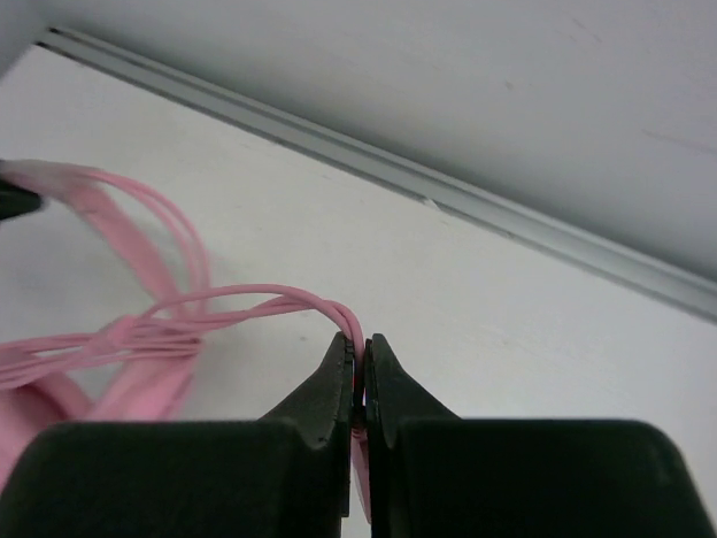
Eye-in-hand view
Find the distance between the point at column 332, row 284 and the camera. Give it in centimeters. Round it. Spell it out.
fifty-two centimetres
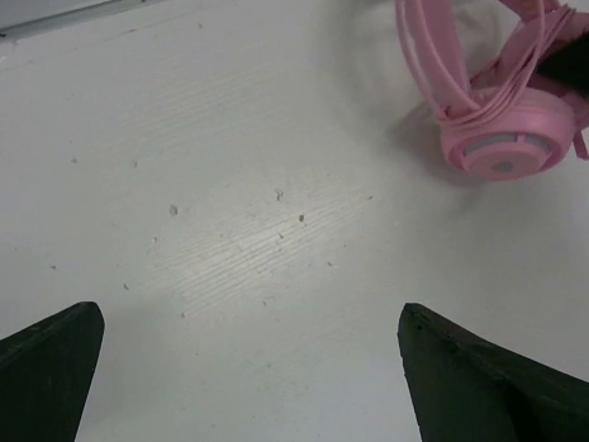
Find the distance between the point at column 17, row 119 and the camera. Give it in centimeters. Round it. Spell it out.
thirty-six centimetres
